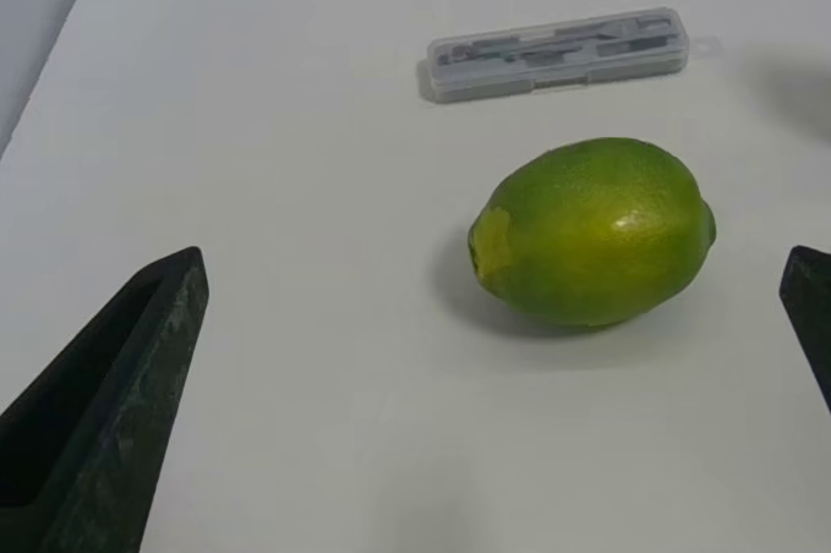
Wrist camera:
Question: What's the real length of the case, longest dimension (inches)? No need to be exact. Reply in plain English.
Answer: Tip to tip, the case measures about 5 in.

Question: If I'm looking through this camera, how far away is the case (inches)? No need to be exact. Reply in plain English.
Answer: In this image, the depth of the case is roughly 15 in.

